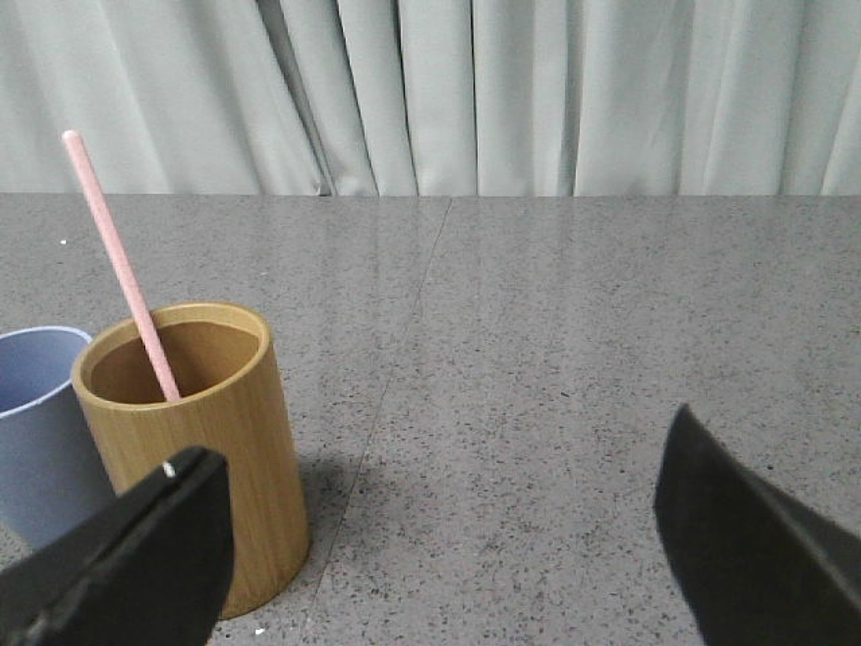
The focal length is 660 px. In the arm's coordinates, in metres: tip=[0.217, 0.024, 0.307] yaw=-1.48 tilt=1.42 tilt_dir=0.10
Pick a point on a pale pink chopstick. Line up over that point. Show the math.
Pale pink chopstick: pixel (123, 261)
Going straight down, the gripper lands: below the image
Error right in the image: about -0.146 m
Error up in the image: about 0.191 m
Image right, in the arm's axes = (cos(yaw), sin(yaw)) = (cos(-1.48), sin(-1.48)) = (0.091, -0.996)
Image up, in the arm's axes = (-sin(yaw), cos(yaw)) = (0.996, 0.091)
Move = error right * image right + error up * image up = -0.146 * (0.091, -0.996) + 0.191 * (0.996, 0.091) = (0.177, 0.163) m
New position = tip + move = (0.217, 0.024) + (0.177, 0.163) = (0.394, 0.187) m
Distance to move = sqrt(0.177^2 + 0.163^2) = 0.241 m
Lined up before moving (within 0.02 m)? 0.241 >= 0.02, so no
